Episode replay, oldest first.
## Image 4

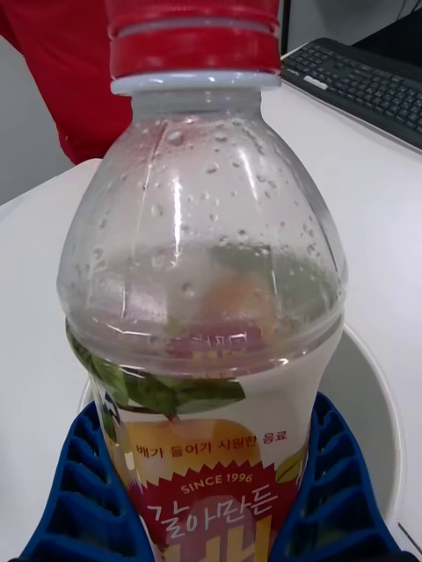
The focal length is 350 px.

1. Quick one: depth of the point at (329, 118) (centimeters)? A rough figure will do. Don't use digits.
Sixty-eight centimetres
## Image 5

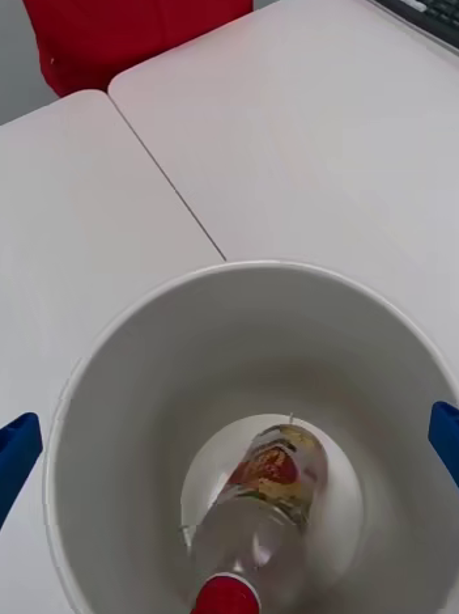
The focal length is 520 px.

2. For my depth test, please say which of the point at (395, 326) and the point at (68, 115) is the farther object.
The point at (68, 115)
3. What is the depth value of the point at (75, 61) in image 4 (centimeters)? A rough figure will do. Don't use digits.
Sixty-two centimetres
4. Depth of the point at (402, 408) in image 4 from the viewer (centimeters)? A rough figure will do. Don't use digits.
Forty-two centimetres
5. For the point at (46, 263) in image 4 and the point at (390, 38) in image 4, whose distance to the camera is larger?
The point at (390, 38) in image 4
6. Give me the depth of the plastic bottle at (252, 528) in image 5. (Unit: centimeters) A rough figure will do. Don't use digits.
Twenty-eight centimetres
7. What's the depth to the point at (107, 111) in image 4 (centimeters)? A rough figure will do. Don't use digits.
Sixty-nine centimetres
